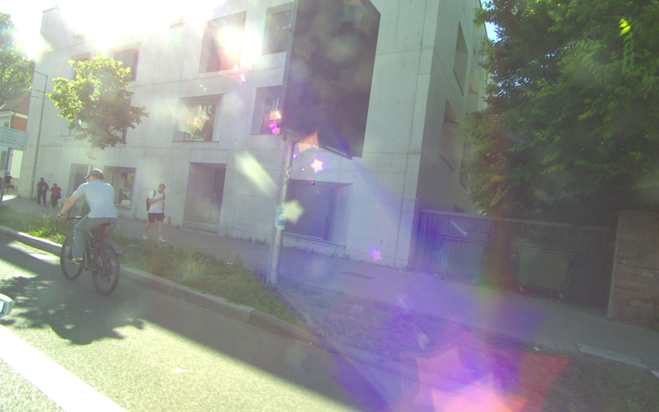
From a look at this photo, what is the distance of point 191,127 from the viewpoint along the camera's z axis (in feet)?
61.4

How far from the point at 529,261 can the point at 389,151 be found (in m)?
5.09

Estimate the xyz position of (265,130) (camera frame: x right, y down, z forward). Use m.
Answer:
(-3.22, -4.00, 16.62)

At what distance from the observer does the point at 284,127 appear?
556cm

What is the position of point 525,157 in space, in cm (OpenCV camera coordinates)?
(441, -127, 769)

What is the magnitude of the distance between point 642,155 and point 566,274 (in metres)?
3.98

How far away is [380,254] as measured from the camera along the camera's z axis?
1105 cm

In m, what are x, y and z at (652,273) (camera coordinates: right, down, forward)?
(6.22, 1.08, 6.55)

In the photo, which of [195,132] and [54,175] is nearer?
[195,132]

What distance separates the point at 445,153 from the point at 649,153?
9.90 meters

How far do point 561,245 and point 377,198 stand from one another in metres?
5.21

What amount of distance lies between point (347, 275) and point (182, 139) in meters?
12.7

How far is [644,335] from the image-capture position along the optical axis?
19.8 ft

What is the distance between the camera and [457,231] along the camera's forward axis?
9.70m

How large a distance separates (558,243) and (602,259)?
1328 mm

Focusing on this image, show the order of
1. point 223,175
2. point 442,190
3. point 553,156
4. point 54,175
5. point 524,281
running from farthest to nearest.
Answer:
point 54,175
point 223,175
point 442,190
point 524,281
point 553,156

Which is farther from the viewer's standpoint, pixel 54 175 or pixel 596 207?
pixel 54 175

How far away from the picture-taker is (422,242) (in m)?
11.1

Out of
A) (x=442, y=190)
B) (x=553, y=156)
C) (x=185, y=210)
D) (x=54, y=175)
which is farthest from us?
(x=54, y=175)

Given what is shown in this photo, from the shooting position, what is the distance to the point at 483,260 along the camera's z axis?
362 inches

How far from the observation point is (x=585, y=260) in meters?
8.94

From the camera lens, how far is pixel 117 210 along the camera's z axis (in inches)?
200
